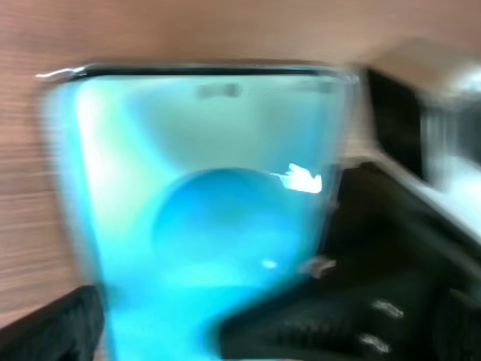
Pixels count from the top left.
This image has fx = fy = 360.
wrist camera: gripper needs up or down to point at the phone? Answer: up
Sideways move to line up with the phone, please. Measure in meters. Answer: left 0.018 m
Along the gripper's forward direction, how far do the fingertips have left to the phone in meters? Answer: 0.012 m
